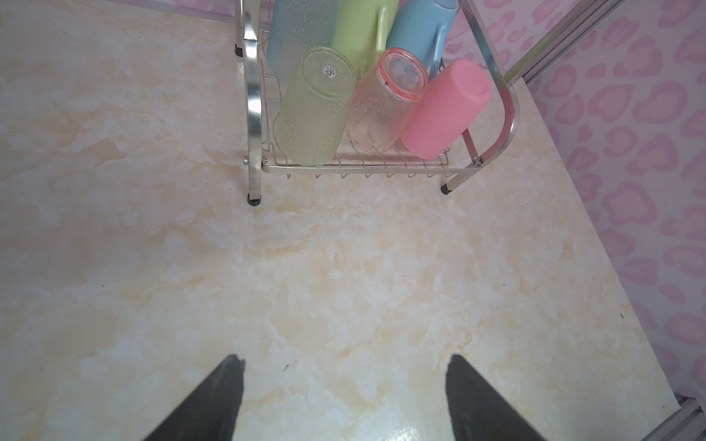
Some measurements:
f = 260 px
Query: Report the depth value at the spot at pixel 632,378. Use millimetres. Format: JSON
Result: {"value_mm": 473}
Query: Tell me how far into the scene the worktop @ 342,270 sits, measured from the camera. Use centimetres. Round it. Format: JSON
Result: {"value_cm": 34}
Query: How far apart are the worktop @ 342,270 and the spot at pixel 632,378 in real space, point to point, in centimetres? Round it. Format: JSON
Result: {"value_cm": 55}
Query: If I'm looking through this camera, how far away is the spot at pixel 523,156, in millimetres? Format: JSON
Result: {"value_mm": 577}
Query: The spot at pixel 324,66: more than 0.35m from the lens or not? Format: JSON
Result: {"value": false}
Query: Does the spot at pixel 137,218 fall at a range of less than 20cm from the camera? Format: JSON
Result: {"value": false}
